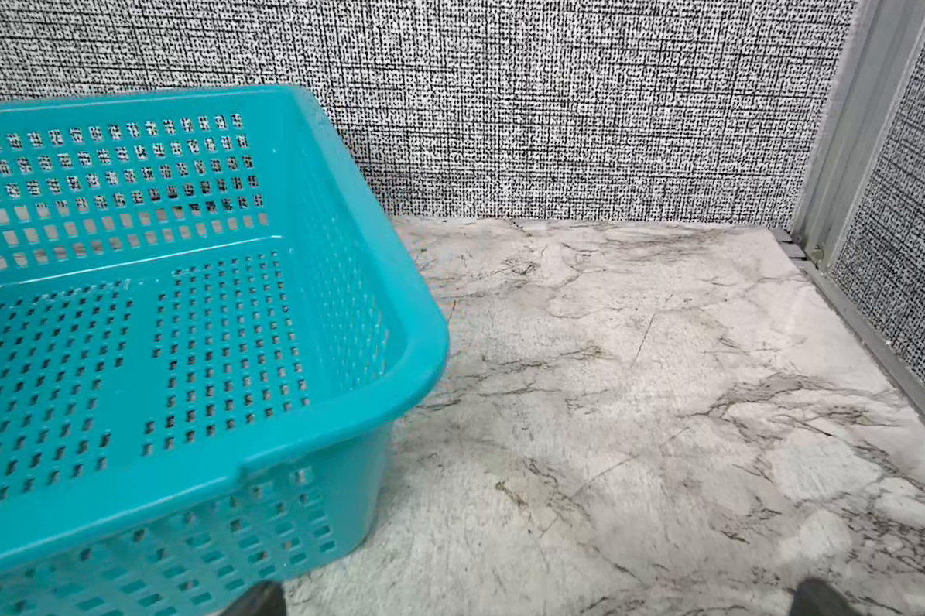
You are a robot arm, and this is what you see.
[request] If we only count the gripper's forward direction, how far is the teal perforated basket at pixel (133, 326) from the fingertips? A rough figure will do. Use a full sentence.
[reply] Counting only the direction the gripper points, the teal perforated basket at pixel (133, 326) is ahead of the jaw tips by 22cm.
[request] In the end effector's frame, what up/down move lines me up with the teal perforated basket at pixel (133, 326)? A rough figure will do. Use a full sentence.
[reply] The gripper's vertical error to the teal perforated basket at pixel (133, 326), expressed in its own frame, is 6cm down.
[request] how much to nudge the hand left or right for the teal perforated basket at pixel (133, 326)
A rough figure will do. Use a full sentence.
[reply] The left/right gap between the gripper fingers and the teal perforated basket at pixel (133, 326) measures 26cm left.
